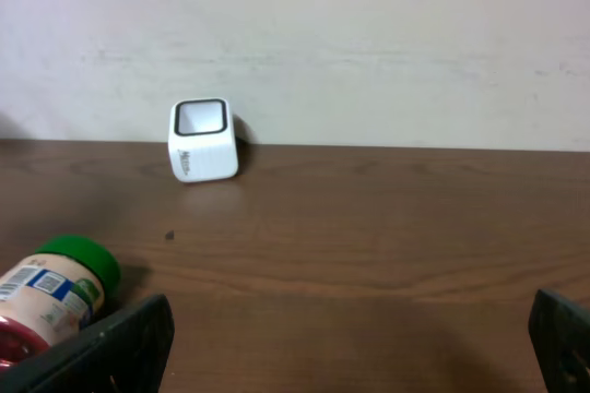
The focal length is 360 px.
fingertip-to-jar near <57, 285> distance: 0.255 meters.
